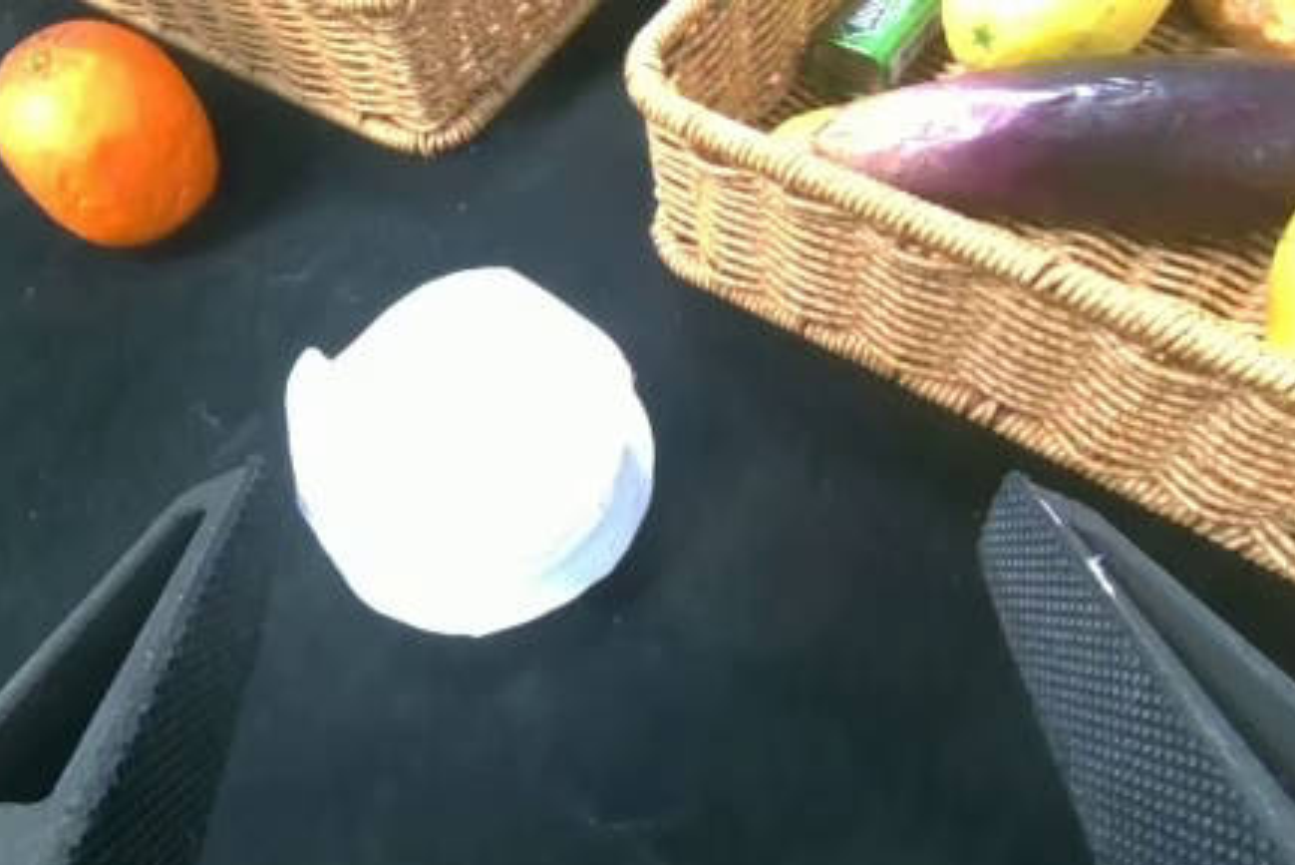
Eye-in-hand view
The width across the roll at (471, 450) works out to 4 inches.
